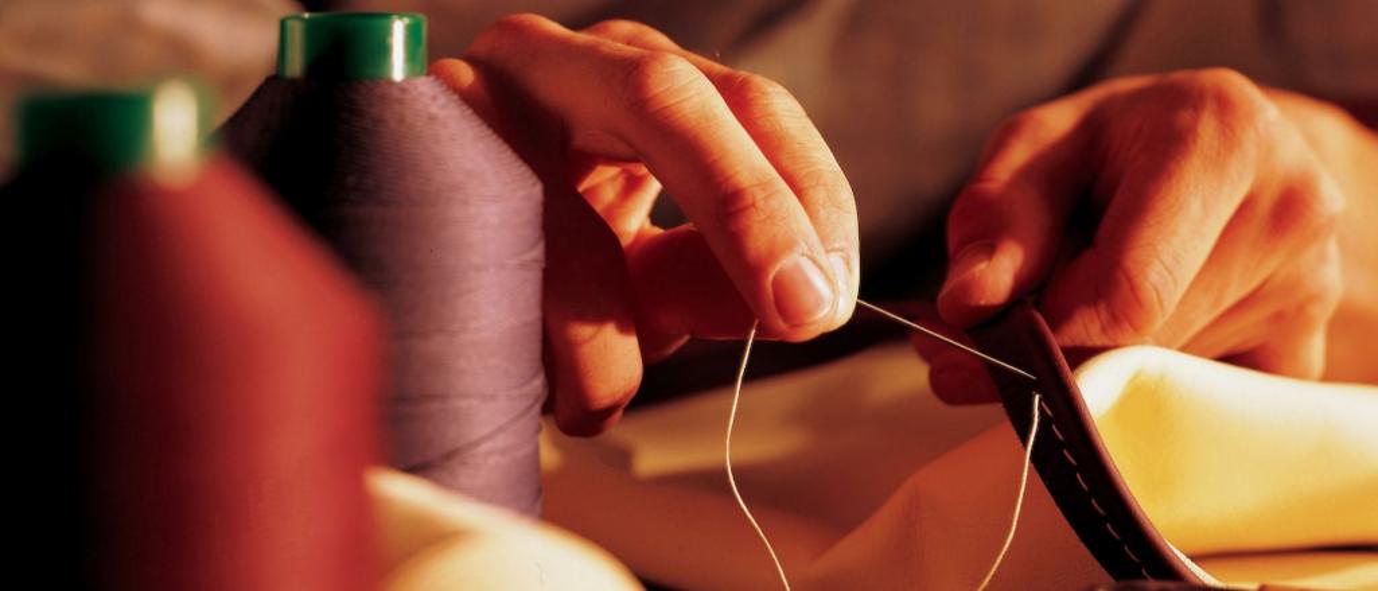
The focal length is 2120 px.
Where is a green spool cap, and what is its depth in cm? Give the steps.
Pixel: (116, 127)
Edge pixels: (19, 128), (209, 124)
Size in the image = √((209 - 19)² + (128 - 124)²) = 190 px
Physical size ≈ 3.4 cm
Distance from the camera = focal length · physical size / size in the image = 2120 · 3.4 / 190 = 37.9 cm
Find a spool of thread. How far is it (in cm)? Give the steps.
Pixel: (416, 240)
Edge pixels: (322, 16), (532, 513)
Size in the image = √((532 - 322)² + (513 - 16)²) = 540 px
Physical size ≈ 13.3 cm
Distance from the camera = focal length · physical size / size in the image = 2120 · 13.3 / 540 = 52.2 cm
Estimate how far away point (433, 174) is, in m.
0.514
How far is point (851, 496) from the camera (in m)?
0.731
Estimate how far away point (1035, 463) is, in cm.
58.2
